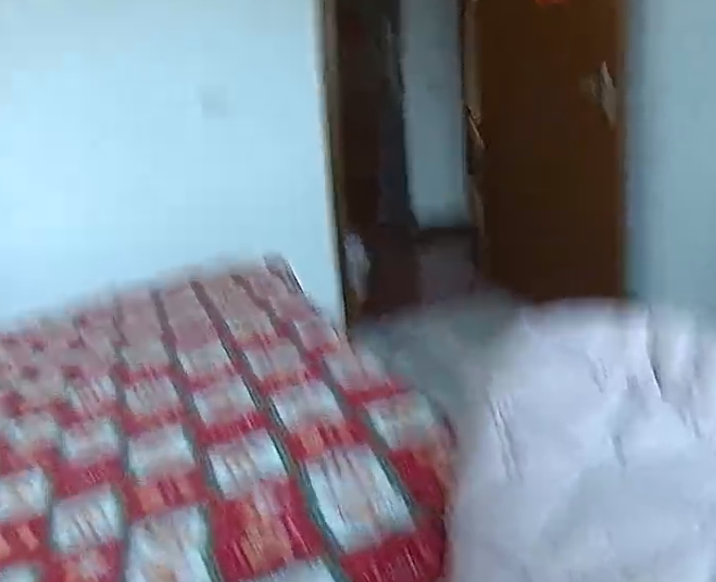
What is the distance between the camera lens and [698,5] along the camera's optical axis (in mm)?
1832

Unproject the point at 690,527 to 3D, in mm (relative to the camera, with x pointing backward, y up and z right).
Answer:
(-313, -127, 179)

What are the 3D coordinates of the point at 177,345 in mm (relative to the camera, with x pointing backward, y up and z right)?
(-1110, -83, -310)

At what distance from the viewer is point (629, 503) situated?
0.344m

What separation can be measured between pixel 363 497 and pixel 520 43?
8.256 ft

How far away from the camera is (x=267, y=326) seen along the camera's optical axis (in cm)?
114.1

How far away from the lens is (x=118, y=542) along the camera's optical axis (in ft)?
1.940

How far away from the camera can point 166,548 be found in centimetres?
57.2

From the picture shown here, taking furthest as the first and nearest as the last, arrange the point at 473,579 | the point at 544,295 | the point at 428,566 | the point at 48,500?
the point at 544,295, the point at 48,500, the point at 428,566, the point at 473,579

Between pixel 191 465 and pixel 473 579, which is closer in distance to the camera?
pixel 473 579

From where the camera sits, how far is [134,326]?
49.69 inches

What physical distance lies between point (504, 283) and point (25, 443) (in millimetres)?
2685

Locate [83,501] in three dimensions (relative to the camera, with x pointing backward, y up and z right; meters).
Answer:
(-0.672, -0.212, -0.316)

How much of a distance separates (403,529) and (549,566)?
24.1 centimetres

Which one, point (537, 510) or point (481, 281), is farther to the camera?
point (481, 281)

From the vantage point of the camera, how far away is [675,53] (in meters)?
1.968

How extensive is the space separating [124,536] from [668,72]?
2140mm

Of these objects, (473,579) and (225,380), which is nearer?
(473,579)

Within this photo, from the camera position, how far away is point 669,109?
205.7 cm

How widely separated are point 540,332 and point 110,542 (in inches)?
17.83

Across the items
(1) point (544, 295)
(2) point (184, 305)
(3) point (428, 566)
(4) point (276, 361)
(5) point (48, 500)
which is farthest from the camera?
(1) point (544, 295)

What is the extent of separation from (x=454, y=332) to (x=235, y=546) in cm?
229.1

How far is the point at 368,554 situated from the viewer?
0.525 meters
